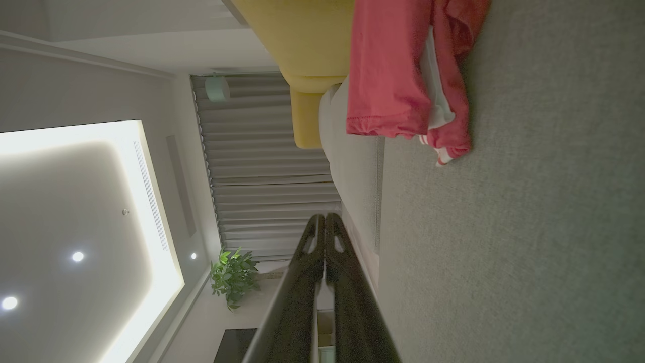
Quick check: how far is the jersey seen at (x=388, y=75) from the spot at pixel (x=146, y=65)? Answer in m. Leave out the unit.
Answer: 3.29
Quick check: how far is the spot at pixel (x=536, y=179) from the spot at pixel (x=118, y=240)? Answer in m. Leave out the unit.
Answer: 3.04
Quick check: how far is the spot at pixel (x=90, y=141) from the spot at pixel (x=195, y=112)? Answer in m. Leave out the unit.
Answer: 1.49
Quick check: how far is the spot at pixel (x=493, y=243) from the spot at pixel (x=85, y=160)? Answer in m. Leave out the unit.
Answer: 2.82
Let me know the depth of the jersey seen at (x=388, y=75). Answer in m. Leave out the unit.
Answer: 0.19
